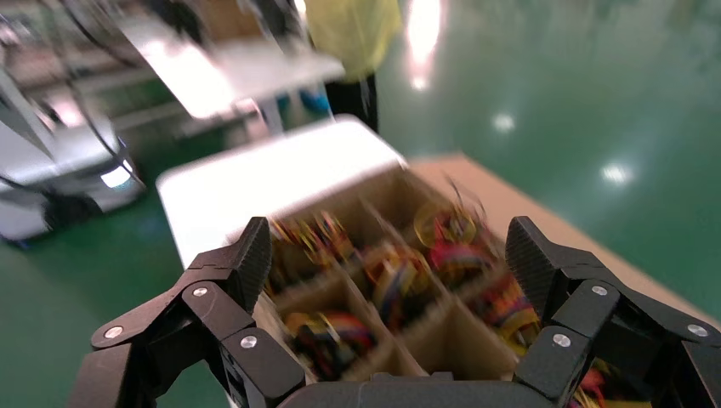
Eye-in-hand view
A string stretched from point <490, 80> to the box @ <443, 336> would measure 2.48 m.
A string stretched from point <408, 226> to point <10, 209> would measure 1.56 m.
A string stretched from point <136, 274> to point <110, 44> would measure 1.20 m.
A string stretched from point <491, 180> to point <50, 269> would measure 1.60 m.
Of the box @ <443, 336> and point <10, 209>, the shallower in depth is the box @ <443, 336>.
